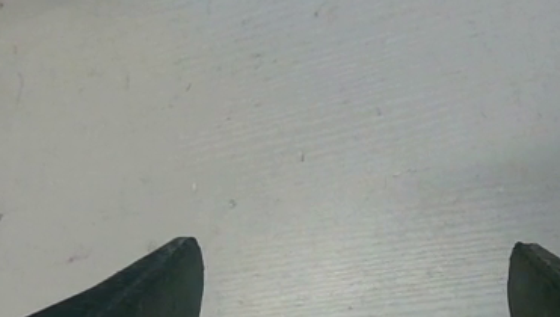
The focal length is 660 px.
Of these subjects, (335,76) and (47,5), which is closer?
(335,76)

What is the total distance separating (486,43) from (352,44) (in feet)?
0.20

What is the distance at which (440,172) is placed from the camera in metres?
0.26

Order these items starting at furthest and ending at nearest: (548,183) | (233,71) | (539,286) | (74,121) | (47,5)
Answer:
(47,5)
(74,121)
(233,71)
(548,183)
(539,286)

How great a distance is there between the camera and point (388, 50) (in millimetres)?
286

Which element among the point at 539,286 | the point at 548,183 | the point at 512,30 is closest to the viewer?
the point at 539,286

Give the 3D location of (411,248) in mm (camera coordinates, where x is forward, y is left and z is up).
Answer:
(259, -53, -36)

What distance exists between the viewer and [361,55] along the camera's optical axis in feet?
0.95

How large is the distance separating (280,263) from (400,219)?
5.5 cm

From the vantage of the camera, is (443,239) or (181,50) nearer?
(443,239)

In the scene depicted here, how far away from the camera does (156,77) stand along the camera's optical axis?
334 mm

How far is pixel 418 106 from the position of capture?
0.896 feet

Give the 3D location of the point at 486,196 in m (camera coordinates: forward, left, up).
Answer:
(0.252, -0.082, -0.015)

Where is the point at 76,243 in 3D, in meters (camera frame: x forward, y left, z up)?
(0.326, 0.096, -0.041)

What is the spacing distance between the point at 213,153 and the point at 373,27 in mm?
93

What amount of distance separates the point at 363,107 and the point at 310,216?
0.171 feet

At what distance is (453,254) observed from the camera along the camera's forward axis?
251 millimetres

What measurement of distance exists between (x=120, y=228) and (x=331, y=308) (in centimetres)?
11.2

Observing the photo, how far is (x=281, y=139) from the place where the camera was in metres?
0.30

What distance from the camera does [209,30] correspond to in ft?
1.08

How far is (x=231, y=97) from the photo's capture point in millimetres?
312

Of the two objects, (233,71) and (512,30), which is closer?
(512,30)

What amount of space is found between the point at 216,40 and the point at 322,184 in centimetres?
9.4
